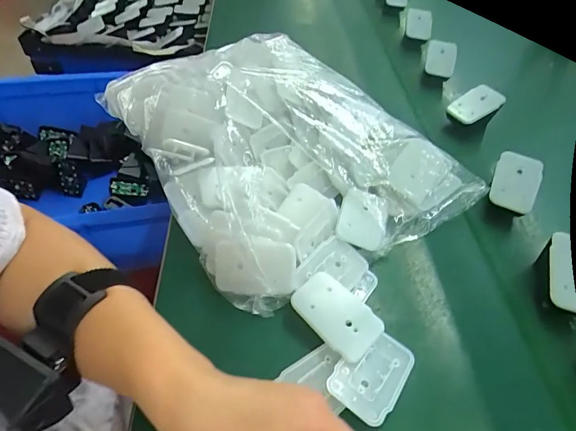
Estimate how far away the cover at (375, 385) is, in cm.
27.6
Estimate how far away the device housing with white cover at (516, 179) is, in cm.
38.8
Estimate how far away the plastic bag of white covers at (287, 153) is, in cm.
39.4
